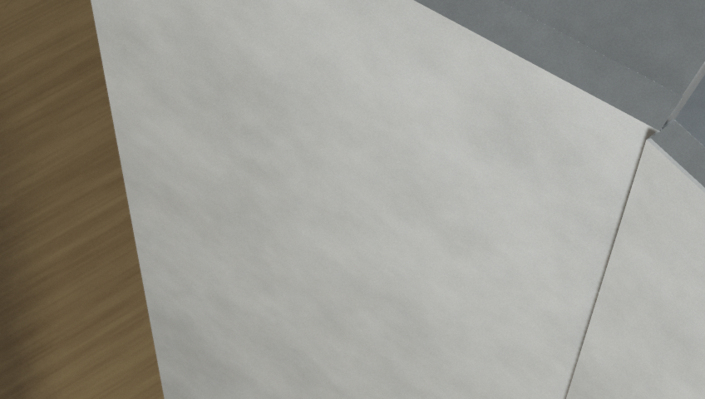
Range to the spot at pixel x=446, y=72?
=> 68.5 centimetres.
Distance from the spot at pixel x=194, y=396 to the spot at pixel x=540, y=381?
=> 38.0 centimetres.
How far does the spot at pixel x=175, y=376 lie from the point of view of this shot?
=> 116.3 centimetres.
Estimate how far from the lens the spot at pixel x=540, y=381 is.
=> 84.8 centimetres.
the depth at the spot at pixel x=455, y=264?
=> 80.5 centimetres.
